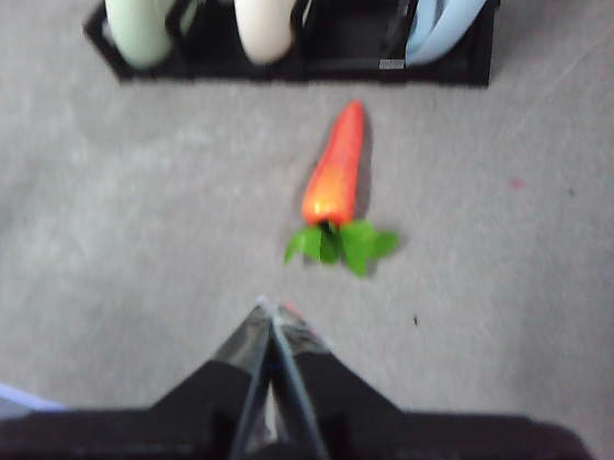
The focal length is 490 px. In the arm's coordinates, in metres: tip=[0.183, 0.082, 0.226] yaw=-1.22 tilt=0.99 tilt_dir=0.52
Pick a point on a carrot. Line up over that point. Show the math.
Carrot: at (330, 196)
Spot straight below the gripper: (353, 453)
Gap right in the image ≈ 0.001 m
Gap up in the image ≈ 0.170 m
Image right, in the arm's axes = (cos(yaw), sin(yaw)) = (cos(-1.22), sin(-1.22)) = (0.344, -0.939)
Image up, in the arm's axes = (-sin(yaw), cos(yaw)) = (0.939, 0.344)
Move = gap right × image right + gap up × image up = 0.001 × (0.344, -0.939) + 0.170 × (0.939, 0.344) = (0.160, 0.058) m
New position = tip + move = (0.183, 0.082) + (0.160, 0.058) = (0.343, 0.140) m
Length of the move = √(0.160² + 0.058²) = 0.170 m
Lined up before the move (within 0.02 m)? 0.170 ≥ 0.02, so no
